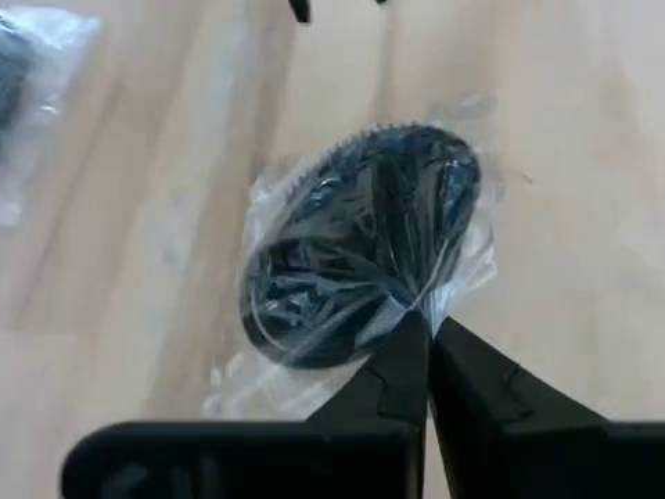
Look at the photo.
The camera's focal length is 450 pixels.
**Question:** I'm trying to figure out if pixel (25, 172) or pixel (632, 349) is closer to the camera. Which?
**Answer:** pixel (632, 349)

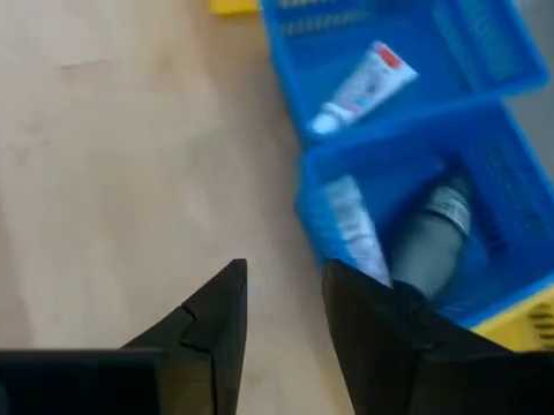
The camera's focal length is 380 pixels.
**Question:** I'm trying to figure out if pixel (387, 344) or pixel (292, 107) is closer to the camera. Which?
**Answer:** pixel (387, 344)

